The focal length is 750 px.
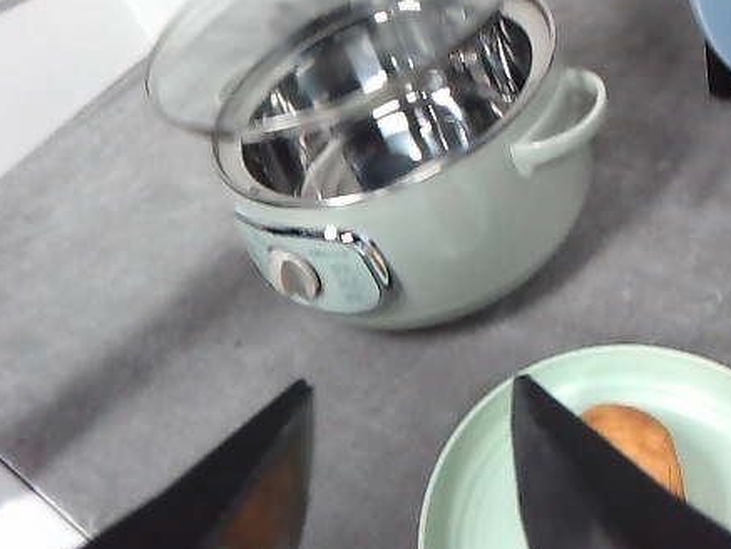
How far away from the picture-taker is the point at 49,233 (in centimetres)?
77.7

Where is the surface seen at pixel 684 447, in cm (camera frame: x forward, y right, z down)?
(38.9, 16.4, 8.9)

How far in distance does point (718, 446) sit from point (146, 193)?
57.2cm

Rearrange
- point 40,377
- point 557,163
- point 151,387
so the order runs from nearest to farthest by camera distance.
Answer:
point 557,163 < point 151,387 < point 40,377

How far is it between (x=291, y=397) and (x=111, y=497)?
448 mm

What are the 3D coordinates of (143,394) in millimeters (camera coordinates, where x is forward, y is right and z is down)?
(575, -162, 87)

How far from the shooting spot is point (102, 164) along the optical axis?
2.733 feet

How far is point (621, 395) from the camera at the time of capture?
41.5 centimetres

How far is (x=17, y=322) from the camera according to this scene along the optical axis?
69.5 cm

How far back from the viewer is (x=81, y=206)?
78.8 centimetres

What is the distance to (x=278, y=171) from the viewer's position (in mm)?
532

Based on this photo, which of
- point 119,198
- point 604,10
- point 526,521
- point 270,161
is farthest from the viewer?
point 119,198

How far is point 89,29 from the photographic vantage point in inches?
62.76

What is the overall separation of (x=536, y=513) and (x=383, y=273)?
0.339m

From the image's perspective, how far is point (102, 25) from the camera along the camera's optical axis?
161.1 centimetres

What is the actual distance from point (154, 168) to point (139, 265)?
0.147m

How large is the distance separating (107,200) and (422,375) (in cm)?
43.7

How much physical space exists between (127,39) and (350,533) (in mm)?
1480

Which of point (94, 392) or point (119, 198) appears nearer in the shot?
point (94, 392)

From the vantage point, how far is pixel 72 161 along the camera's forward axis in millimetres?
861

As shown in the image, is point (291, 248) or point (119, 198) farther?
point (119, 198)

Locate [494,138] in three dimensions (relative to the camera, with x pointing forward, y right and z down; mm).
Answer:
(409, 71, -75)

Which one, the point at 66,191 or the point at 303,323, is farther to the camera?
the point at 66,191
